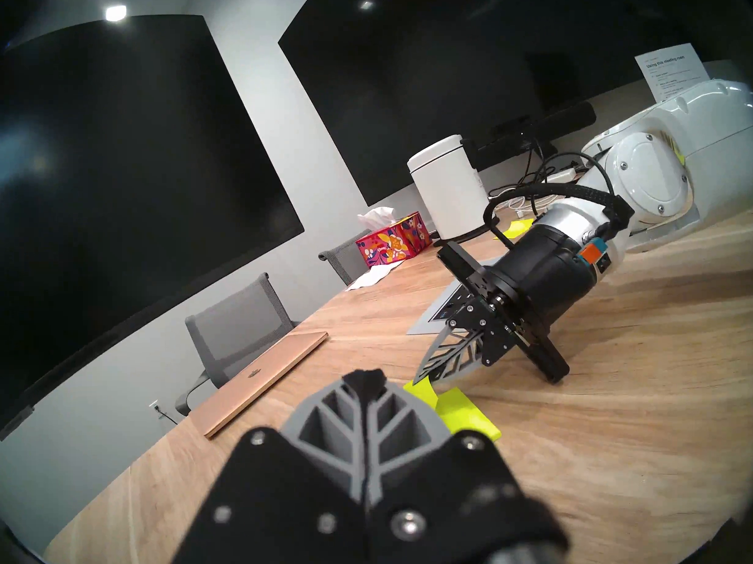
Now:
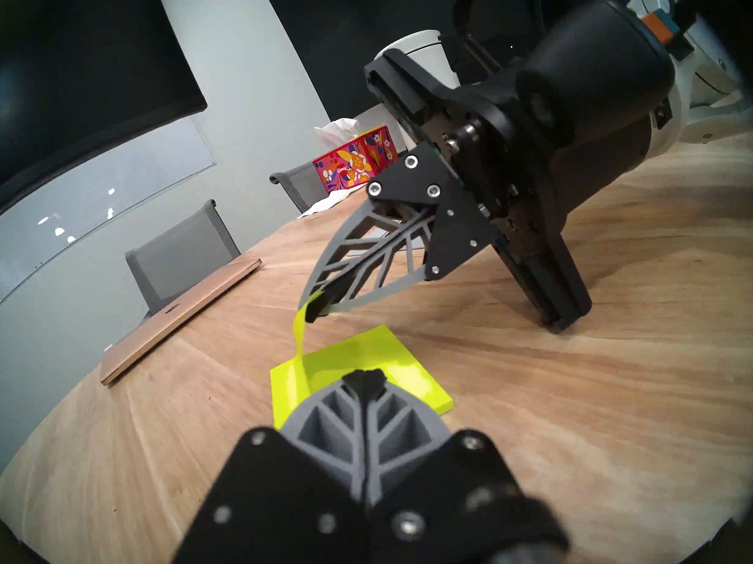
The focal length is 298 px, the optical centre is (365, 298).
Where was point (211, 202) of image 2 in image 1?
[264, 274]
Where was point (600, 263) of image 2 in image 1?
[574, 348]
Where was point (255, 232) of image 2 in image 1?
[293, 294]
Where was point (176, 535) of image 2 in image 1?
hidden
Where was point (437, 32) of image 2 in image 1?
[459, 137]
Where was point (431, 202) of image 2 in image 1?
[481, 327]
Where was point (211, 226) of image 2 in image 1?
[264, 295]
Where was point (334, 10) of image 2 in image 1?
[366, 107]
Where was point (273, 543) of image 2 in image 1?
on the gripper
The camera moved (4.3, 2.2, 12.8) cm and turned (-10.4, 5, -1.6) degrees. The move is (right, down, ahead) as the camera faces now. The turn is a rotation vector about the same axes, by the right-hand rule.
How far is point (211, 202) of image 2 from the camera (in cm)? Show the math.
Match in image 1: (264, 274)
Lens distortion: too large to triangulate
Estimated depth ≈ 108.2 cm
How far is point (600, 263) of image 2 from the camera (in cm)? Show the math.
Match in image 1: (574, 348)
Lens distortion: too large to triangulate
Estimated depth ≈ 15.5 cm
